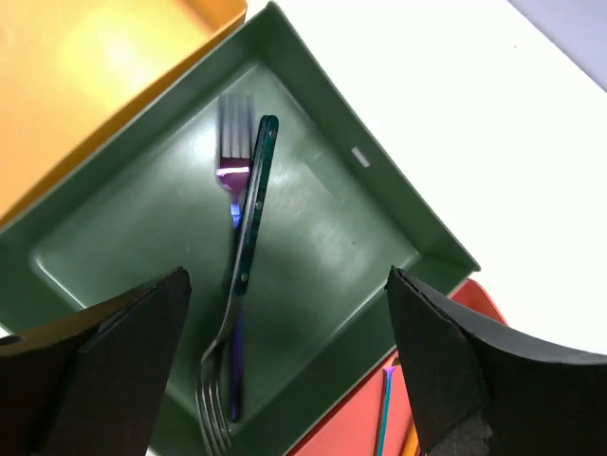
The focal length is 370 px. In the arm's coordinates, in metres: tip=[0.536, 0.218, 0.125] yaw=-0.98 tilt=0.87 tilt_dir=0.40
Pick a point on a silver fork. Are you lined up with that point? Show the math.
Silver fork: at (248, 237)
Going straight down, the gripper lands at: (261, 252)
Error right in the picture ~ -0.009 m
Error up in the picture ~ 0.011 m
Picture right, in the arm's axes = (cos(yaw), sin(yaw)) = (cos(-0.98), sin(-0.98)) = (0.557, -0.830)
Picture up, in the arm's axes = (-sin(yaw), cos(yaw)) = (0.830, 0.557)
Move = error right * picture right + error up * picture up = -0.009 * (0.557, -0.830) + 0.011 * (0.830, 0.557) = (0.004, 0.014) m
Goal = tip + move = (0.536, 0.218) + (0.004, 0.014) = (0.540, 0.232) m
Distance to move = sqrt(0.004**2 + 0.014**2) = 0.015 m
Lined up (within 0.02 m)? 0.015 < 0.02, so yes
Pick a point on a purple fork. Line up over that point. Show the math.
Purple fork: at (234, 366)
Going straight down, the gripper lands at: (261, 252)
Error right in the picture ~ -0.018 m
Error up in the picture ~ -0.076 m
Picture right, in the arm's axes = (cos(yaw), sin(yaw)) = (cos(-0.98), sin(-0.98)) = (0.557, -0.830)
Picture up, in the arm's axes = (-sin(yaw), cos(yaw)) = (0.830, 0.557)
Move = error right * picture right + error up * picture up = -0.018 * (0.557, -0.830) + (-0.076) * (0.830, 0.557) = (-0.073, -0.027) m
Goal = tip + move = (0.536, 0.218) + (-0.073, -0.027) = (0.463, 0.191) m
Distance to move = sqrt((-0.073)**2 + (-0.027)**2) = 0.078 m
Lined up before the move (within 0.02 m)? 0.078 >= 0.02, so no
